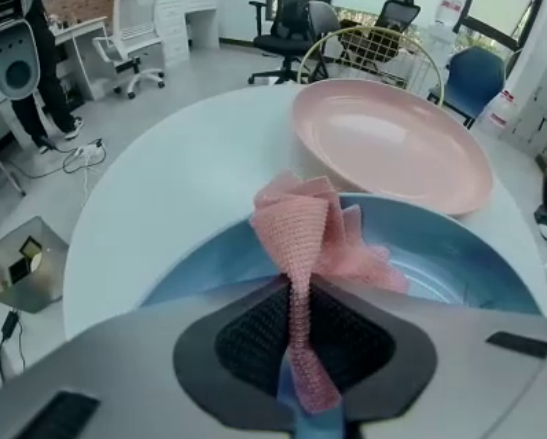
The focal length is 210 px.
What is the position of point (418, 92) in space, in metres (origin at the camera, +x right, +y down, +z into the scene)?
(1.637, -1.365, 1.715)

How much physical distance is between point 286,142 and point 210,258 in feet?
0.530

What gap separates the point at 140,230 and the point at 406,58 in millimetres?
2922

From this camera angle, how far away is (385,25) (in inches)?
53.72

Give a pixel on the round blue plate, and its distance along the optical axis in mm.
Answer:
[466, 263], 117 mm

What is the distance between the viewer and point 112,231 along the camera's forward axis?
0.166m

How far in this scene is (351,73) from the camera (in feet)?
3.348

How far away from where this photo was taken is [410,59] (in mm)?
1665

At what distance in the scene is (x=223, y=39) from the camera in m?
2.374

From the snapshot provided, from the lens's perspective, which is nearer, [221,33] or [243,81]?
[243,81]

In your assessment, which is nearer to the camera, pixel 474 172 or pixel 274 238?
pixel 274 238

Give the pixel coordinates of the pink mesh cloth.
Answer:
(314,229)

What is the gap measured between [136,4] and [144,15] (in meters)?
0.157

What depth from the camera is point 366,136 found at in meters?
0.241

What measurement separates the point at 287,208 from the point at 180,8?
284.9 centimetres

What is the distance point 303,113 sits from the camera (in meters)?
0.230

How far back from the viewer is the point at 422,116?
0.238 metres

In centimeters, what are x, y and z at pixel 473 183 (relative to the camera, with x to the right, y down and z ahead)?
(22.6, -2.9, 17.4)
